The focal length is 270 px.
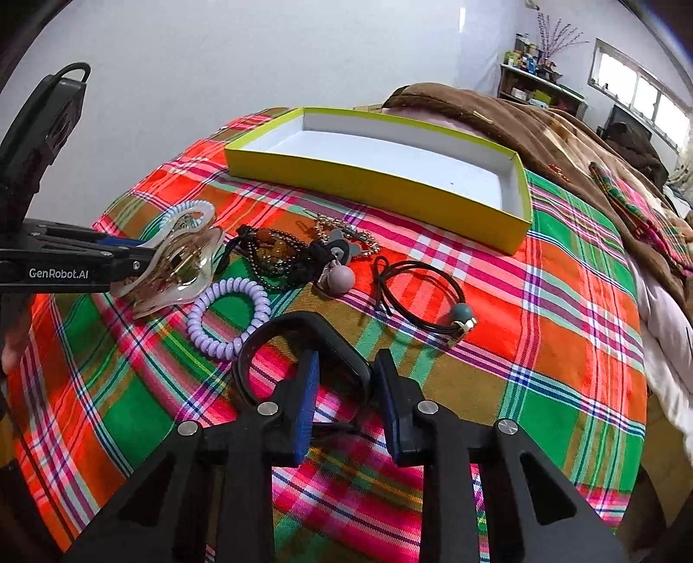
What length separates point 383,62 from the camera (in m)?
0.89

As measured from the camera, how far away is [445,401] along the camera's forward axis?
11.3cm

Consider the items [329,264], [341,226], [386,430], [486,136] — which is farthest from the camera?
[486,136]

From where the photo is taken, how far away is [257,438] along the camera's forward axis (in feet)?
0.21

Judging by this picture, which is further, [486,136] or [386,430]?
[486,136]

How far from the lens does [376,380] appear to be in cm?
11.0

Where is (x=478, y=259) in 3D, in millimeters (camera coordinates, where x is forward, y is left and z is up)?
(166, -93, 21)

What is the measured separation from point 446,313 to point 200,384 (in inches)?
5.43

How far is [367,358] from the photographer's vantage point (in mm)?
129

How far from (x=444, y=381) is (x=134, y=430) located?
170mm

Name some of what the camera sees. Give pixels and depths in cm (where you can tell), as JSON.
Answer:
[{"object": "black bangle", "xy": [299, 342]}, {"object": "lilac coil tie", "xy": [230, 316]}, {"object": "grey bead", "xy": [461, 313], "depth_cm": 12.7}, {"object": "gold chain", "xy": [347, 234]}, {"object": "brown blanket", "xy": [542, 125], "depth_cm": 43.4}]

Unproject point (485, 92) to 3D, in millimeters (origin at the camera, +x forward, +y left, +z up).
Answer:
(1385, -1076, 1508)

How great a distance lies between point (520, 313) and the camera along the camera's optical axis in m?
0.14

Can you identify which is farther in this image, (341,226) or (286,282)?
(341,226)

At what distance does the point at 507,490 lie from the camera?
42 mm

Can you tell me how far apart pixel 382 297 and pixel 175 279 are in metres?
0.12

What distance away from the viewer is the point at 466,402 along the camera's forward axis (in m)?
0.11

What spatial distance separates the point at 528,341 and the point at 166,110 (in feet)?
3.34
